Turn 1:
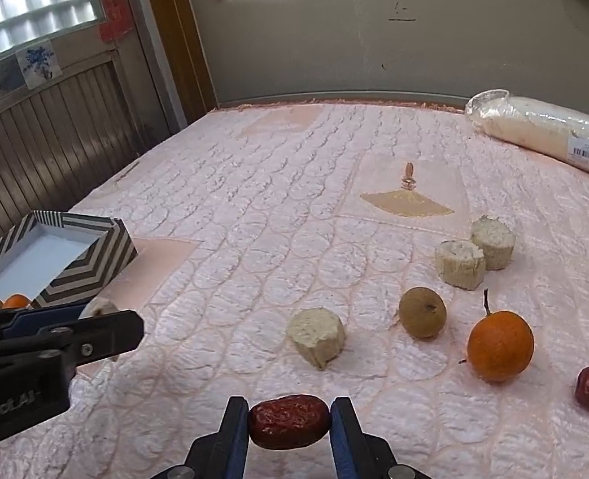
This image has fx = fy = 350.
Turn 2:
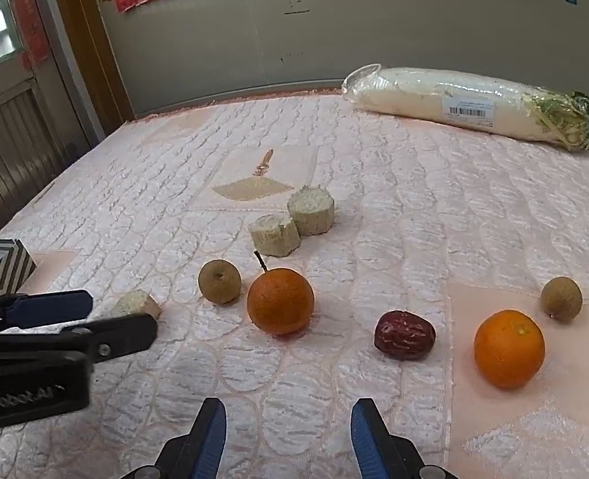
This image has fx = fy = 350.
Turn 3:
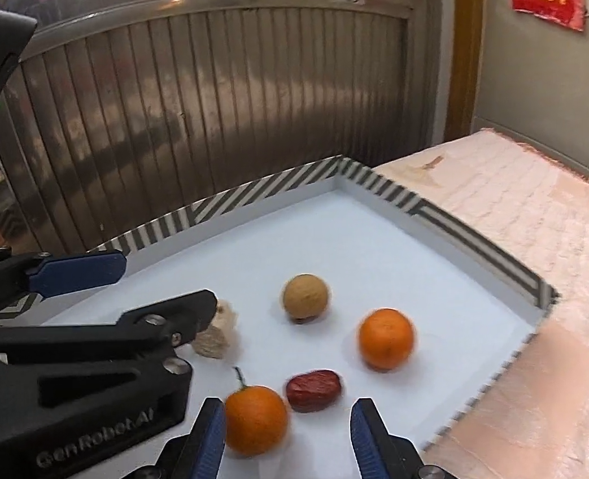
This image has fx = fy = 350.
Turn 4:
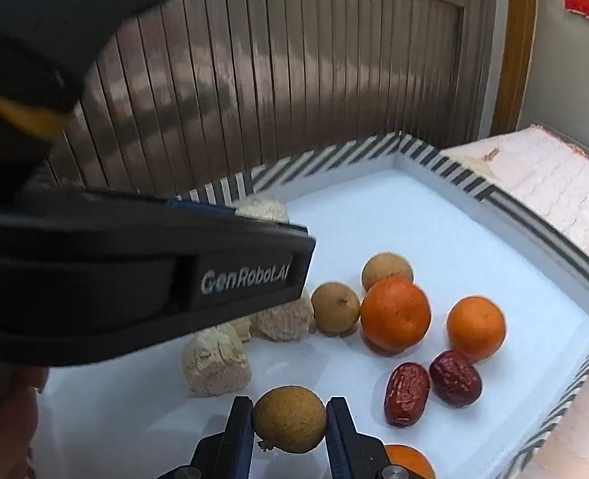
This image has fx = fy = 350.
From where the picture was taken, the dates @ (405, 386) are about 13.0 cm away.
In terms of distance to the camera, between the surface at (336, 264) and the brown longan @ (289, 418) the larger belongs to the surface at (336, 264).
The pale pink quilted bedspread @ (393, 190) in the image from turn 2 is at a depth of 26.8 cm.
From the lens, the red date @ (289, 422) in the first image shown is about 10.5 cm away.
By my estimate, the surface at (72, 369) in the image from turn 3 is 6.8 cm from the camera.
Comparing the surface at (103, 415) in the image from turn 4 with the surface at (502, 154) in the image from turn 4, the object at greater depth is the surface at (502, 154) in the image from turn 4.
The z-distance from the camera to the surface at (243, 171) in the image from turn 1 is 36.4 cm.
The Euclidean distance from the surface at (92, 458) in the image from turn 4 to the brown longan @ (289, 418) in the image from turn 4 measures 10.5 cm.
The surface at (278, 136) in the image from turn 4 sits 42.5 cm from the camera.
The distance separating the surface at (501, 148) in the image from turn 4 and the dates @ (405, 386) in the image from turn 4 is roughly 37.8 cm.
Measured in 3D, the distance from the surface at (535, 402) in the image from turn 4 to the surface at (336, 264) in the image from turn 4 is 13.7 cm.
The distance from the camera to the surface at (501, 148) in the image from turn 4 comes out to 37.9 cm.
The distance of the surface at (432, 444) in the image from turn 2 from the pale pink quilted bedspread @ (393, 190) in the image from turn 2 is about 19.5 cm.
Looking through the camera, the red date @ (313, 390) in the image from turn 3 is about 15.1 cm away.
